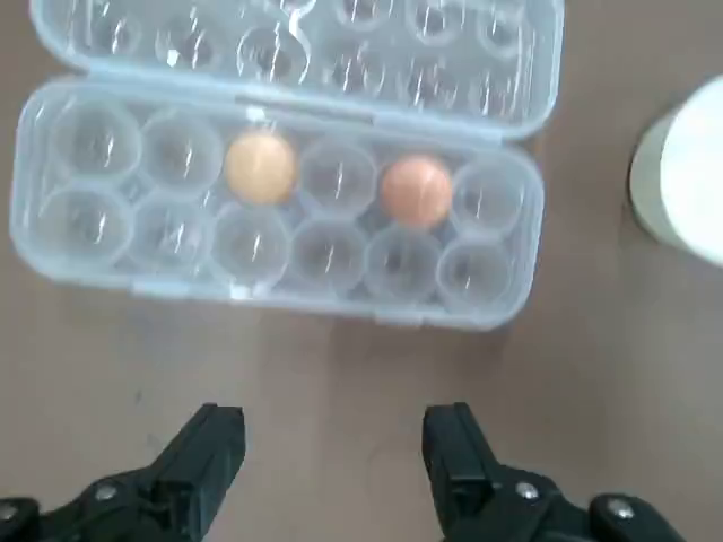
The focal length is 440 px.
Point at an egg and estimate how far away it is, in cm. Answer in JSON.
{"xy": [418, 181], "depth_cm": 25.2}
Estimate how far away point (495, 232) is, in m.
0.28
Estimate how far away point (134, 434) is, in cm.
29.0
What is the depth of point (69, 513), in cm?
8.3
